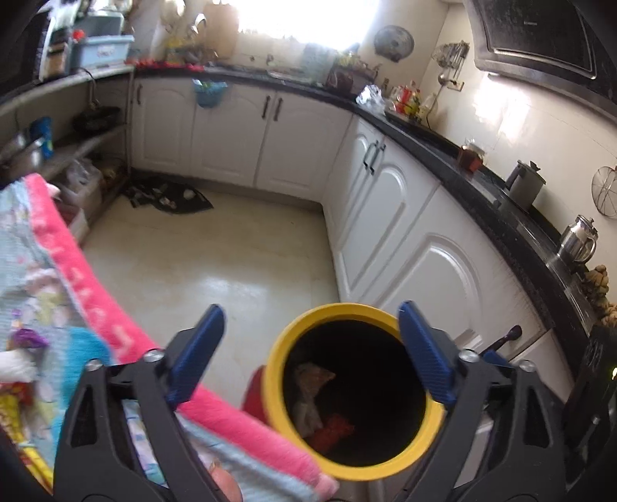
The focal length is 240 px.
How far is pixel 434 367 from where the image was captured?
0.08 meters

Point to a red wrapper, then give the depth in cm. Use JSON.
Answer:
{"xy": [332, 429], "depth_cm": 37.1}

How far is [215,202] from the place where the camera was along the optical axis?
1.31 m

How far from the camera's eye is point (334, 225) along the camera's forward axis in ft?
3.75

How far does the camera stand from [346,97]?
1.21 m

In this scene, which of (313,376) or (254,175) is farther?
(254,175)

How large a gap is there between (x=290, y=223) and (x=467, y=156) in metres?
1.00

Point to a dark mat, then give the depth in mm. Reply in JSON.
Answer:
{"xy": [170, 195], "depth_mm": 1188}

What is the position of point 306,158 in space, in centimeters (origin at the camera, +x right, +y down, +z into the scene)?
(-1.0, -47.9, 124.5)

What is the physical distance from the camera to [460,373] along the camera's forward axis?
0.223 ft

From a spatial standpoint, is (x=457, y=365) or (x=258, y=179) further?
(x=258, y=179)

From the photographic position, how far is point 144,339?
18.7 cm

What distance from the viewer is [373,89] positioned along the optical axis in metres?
1.09

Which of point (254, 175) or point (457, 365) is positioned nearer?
point (457, 365)

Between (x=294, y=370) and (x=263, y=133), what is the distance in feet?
3.66

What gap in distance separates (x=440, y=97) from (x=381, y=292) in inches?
54.54

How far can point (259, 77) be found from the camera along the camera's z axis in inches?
37.24

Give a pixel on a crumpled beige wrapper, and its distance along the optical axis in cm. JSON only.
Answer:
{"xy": [313, 376], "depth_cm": 41.0}

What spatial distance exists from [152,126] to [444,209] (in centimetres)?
142.4

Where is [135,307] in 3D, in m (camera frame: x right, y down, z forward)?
(-0.639, 0.226, 0.687)
